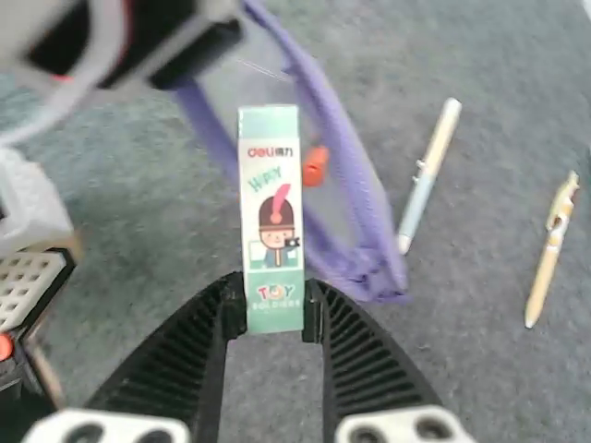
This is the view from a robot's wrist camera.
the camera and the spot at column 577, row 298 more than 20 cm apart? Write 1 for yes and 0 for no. 1
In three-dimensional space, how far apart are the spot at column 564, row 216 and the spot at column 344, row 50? 24.3 cm
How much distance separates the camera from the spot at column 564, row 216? 37.4 cm
